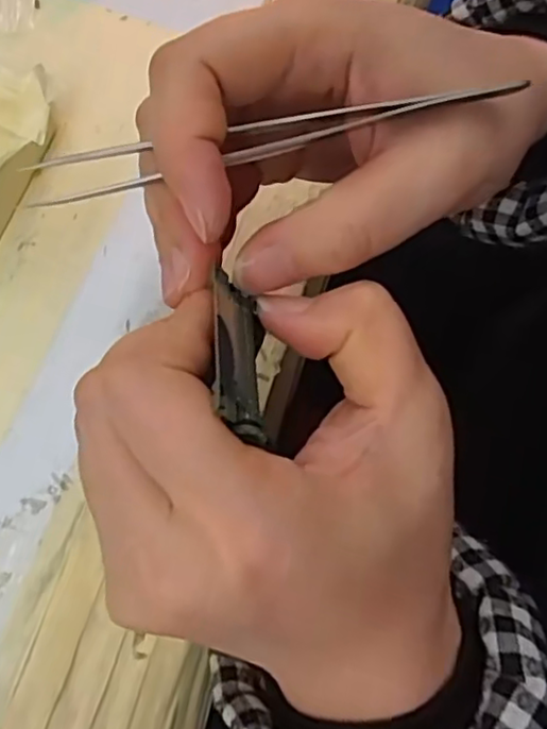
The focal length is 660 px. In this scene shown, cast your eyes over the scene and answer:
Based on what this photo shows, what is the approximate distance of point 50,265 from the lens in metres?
0.26

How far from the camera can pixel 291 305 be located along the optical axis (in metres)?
0.17

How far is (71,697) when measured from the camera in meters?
0.24

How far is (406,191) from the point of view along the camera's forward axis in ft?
0.54

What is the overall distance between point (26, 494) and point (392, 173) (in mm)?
174

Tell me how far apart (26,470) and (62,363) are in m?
0.04

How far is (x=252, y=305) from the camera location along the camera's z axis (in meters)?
0.17

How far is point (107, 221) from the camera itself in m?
0.26

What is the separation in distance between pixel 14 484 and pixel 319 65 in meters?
0.18

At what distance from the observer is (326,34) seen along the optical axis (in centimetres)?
15.5

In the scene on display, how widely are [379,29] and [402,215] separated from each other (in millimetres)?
47

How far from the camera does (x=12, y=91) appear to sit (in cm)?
22.8

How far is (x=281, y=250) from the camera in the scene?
0.16 metres

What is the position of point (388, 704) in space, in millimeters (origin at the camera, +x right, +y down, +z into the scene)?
(26, 82, 192)

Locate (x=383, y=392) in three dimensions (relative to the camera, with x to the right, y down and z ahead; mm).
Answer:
(25, 5, 166)

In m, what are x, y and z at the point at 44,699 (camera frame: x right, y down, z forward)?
(-0.077, 0.108, 0.235)
